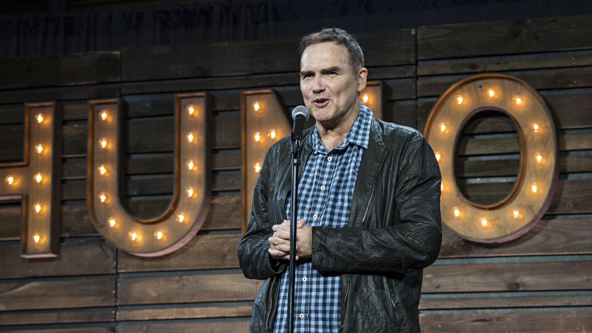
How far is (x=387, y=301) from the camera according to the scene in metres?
4.21

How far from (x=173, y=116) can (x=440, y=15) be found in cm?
209

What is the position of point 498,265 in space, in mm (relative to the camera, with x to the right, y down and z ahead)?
(1321, 643, 8891)

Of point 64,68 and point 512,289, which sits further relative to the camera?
point 64,68

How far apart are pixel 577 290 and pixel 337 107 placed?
4.44m

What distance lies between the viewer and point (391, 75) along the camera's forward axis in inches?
374

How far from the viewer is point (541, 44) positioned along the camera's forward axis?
917 centimetres

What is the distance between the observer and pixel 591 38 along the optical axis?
9102 millimetres

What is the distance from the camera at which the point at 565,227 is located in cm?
880

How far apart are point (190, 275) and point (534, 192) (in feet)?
8.21

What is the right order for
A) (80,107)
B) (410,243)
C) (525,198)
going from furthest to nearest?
(80,107)
(525,198)
(410,243)

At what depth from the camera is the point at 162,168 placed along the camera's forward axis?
998cm

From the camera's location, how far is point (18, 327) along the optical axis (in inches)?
392

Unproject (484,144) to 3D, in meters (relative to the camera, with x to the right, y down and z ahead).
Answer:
(1.27, -0.14, 9.20)

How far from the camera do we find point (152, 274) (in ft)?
32.0

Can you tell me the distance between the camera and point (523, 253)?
8828 millimetres

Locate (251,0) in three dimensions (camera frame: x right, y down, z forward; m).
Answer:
(-0.34, -1.25, 10.27)

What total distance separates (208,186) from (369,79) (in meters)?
1.36

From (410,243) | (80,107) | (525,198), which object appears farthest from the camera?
(80,107)

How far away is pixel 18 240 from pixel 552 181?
4014mm

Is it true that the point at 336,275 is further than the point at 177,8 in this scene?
No

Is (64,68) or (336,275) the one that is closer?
(336,275)

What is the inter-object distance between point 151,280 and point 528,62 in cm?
304
